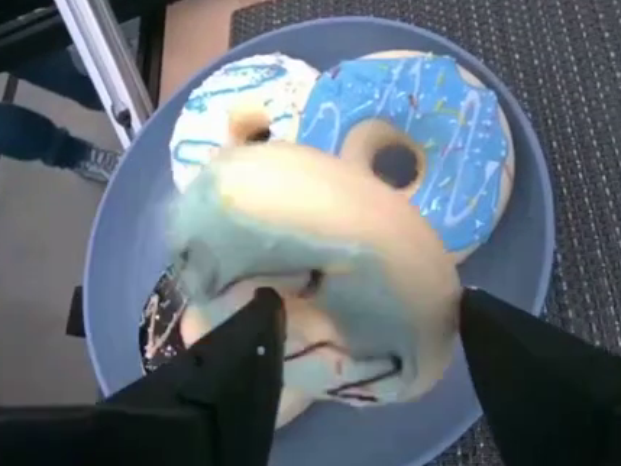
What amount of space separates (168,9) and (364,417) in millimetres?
270

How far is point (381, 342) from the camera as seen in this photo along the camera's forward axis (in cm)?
11.0

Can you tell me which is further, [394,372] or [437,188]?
[437,188]

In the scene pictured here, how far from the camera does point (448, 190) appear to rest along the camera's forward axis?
151 millimetres

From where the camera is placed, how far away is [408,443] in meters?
0.147

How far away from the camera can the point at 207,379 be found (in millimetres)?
66

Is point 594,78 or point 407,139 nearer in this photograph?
point 407,139

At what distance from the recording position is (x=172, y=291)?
0.598ft

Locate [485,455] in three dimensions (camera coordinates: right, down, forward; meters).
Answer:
(0.059, 0.075, 0.156)

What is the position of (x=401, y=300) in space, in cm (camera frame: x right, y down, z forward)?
(2.0, 1.5, 10.2)

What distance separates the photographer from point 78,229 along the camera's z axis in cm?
142.8

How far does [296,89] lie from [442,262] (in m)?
0.101

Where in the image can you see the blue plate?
(523, 275)

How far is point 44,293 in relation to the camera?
4.621 ft

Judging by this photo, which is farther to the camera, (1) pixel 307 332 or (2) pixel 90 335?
(2) pixel 90 335

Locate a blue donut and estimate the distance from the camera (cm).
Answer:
[421, 122], 15.4 cm

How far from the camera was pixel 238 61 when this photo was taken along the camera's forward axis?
0.200 metres

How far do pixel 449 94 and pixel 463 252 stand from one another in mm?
53
